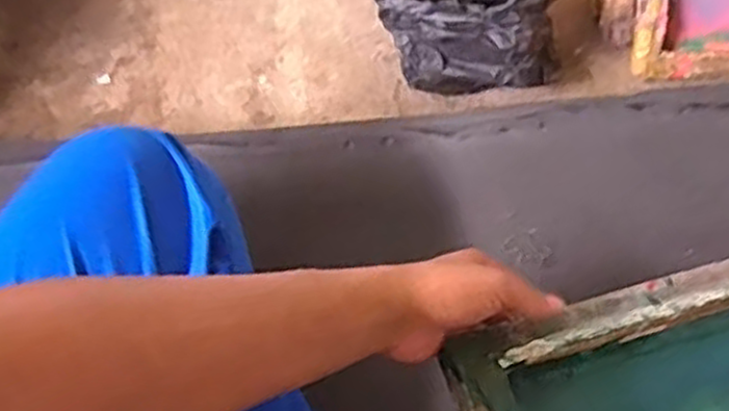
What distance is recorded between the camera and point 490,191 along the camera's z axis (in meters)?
0.731

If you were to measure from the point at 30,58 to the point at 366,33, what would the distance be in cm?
37.0

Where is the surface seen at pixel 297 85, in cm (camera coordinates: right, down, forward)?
(-6.8, -12.9, 89.6)

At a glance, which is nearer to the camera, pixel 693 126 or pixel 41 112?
pixel 693 126

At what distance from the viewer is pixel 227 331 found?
444mm

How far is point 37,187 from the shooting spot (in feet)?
1.930

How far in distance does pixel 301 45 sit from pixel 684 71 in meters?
0.423

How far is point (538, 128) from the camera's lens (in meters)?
0.740

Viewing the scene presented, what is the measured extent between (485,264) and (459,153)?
220mm

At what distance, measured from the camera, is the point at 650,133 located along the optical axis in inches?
28.38

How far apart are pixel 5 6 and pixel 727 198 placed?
0.824 metres

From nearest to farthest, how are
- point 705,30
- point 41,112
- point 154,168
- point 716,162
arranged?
point 154,168
point 716,162
point 705,30
point 41,112

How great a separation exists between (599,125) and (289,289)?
38.4cm

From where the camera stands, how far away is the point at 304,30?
0.935 metres

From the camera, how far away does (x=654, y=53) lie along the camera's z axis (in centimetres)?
82.1

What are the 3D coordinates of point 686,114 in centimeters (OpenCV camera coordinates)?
(30.3, -8.6, 72.5)

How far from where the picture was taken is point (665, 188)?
0.703 metres

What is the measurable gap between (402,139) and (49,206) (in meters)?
0.316

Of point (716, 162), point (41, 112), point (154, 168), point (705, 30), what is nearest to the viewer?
point (154, 168)

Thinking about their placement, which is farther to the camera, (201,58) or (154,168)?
(201,58)

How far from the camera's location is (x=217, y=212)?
1.924 feet

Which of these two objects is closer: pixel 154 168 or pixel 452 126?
pixel 154 168

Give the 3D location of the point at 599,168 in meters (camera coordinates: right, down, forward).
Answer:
(0.217, -0.035, 0.717)
